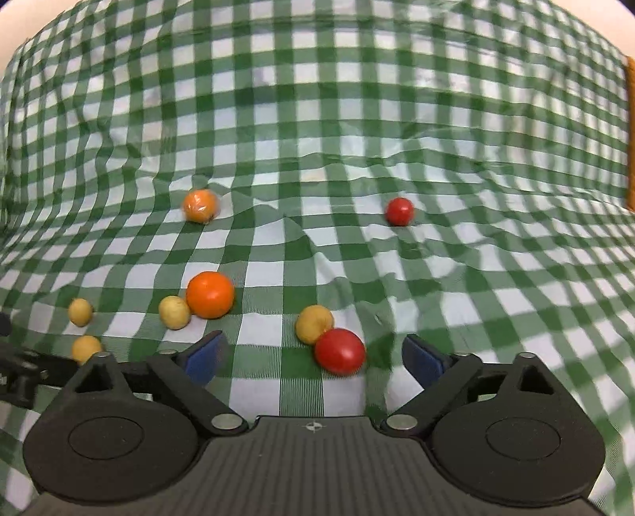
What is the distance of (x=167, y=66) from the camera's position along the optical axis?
0.334m

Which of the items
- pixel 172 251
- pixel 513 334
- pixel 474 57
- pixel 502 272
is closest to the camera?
pixel 513 334

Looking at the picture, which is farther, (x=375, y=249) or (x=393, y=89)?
(x=393, y=89)

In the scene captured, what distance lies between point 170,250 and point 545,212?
0.492 m

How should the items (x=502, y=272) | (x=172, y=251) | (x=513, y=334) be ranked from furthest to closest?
1. (x=172, y=251)
2. (x=502, y=272)
3. (x=513, y=334)

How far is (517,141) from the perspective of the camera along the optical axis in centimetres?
38.2

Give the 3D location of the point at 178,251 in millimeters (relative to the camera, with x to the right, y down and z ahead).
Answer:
(-140, -17, 278)

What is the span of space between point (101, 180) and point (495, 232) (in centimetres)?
55.3

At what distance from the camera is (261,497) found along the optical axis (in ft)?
0.121

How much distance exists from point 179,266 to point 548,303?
0.347 m

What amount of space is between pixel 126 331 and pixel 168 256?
0.307 ft

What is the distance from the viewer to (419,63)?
0.346 m

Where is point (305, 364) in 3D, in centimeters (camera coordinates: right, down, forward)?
(-0.8, 6.3, 18.9)

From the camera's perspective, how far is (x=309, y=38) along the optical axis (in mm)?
334

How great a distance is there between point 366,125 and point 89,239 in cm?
41.0

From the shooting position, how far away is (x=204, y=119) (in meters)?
0.377

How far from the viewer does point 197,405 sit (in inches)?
2.45

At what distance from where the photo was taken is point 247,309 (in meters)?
0.223

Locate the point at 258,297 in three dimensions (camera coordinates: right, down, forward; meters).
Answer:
(-0.046, 0.024, 0.232)

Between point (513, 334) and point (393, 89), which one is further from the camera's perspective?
point (393, 89)

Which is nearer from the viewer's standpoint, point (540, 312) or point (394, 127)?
point (540, 312)

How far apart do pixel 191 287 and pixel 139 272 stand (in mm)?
86

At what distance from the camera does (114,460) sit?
37 mm
